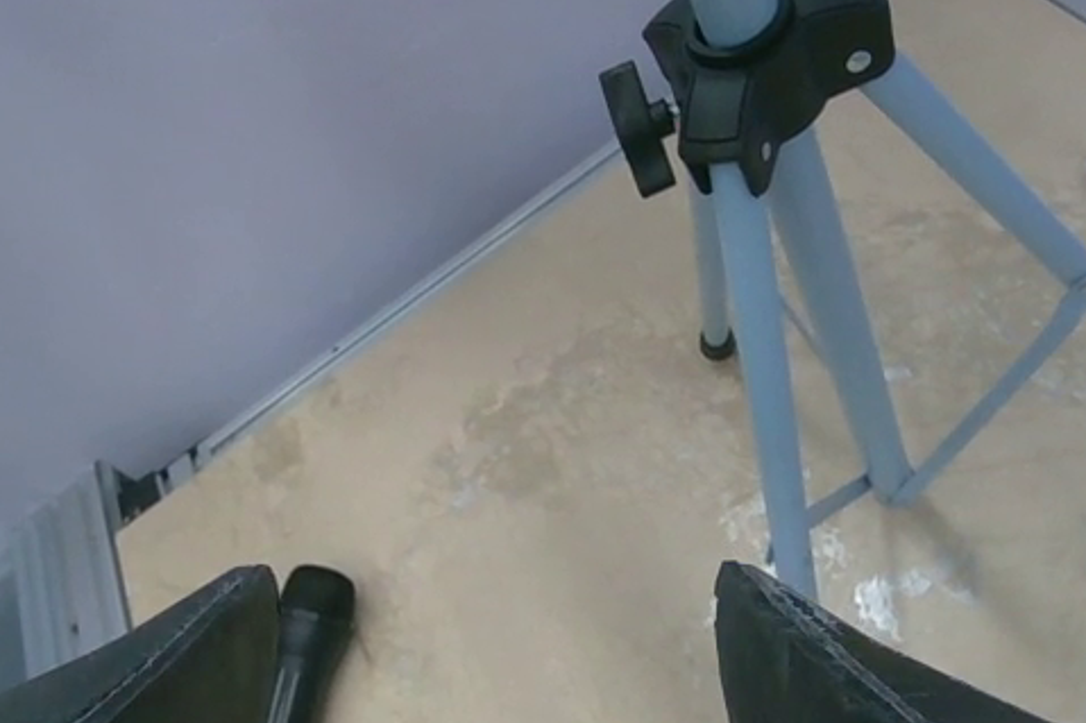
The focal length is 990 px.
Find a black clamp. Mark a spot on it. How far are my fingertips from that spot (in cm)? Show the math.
Where the fingertips would meet: pixel (486, 641), depth: about 14.8 cm
Black clamp: pixel (751, 91), depth: about 23.3 cm
Forward = object depth - fingertip depth = 23.3 - 14.8 = 8.5 cm
Right of the fingertips: about 6.2 cm
Down from the fingertips: about -11.5 cm
Total distance = sqrt(forward^2 + right^2 + down^2) = sqrt(8.5^2 + 6.2^2 + (-11.5)^2) = 15.6 cm
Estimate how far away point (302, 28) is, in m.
0.573
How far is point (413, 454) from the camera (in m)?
0.637
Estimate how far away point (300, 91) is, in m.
0.601
